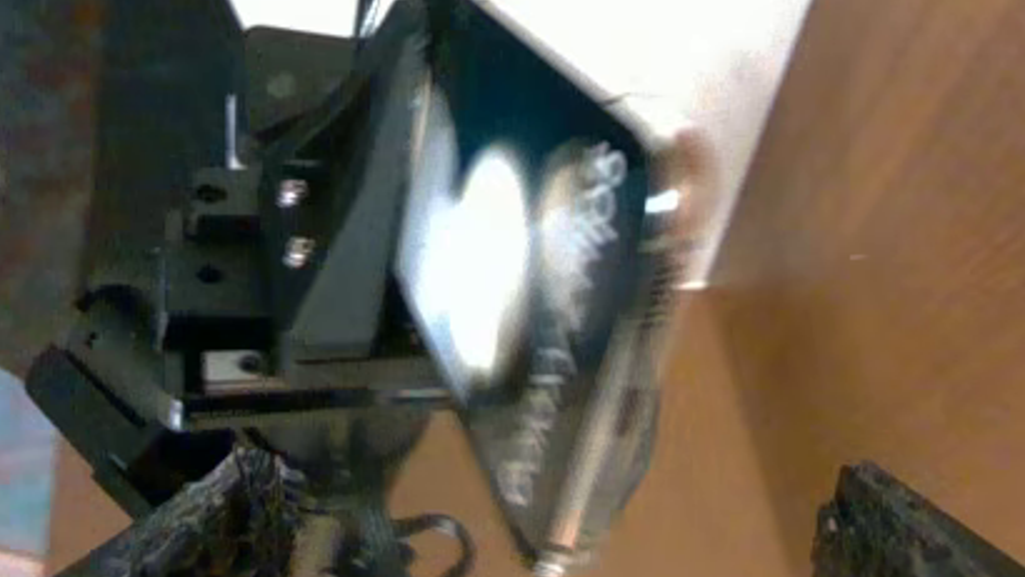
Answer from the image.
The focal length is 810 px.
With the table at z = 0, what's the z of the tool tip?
24.7 centimeters
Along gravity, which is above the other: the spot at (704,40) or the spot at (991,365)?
the spot at (704,40)
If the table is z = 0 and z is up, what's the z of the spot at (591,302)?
23.9 centimeters
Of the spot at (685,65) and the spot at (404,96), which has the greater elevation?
the spot at (404,96)
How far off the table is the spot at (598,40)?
15.2 centimeters
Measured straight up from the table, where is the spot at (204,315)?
32.2 centimeters
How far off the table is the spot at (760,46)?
2.8 centimeters
